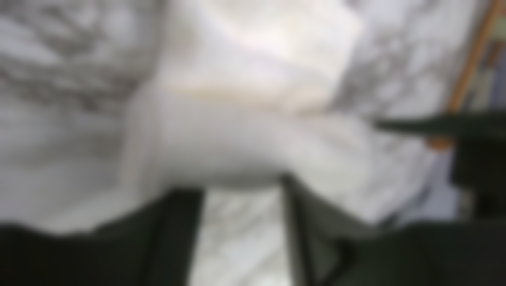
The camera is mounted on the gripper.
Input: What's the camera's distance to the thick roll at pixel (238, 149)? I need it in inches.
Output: Roughly 4.9 inches
